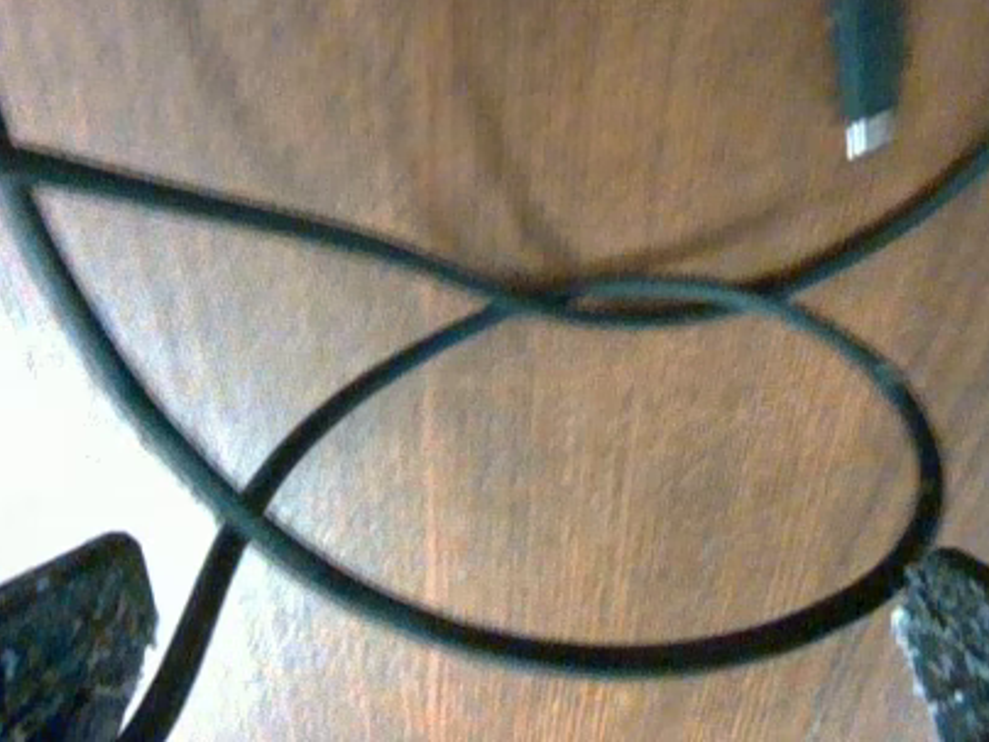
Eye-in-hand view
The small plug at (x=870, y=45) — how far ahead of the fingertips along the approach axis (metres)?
roughly 0.07 metres
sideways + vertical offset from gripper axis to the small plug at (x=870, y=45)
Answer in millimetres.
right 57 millimetres / up 52 millimetres
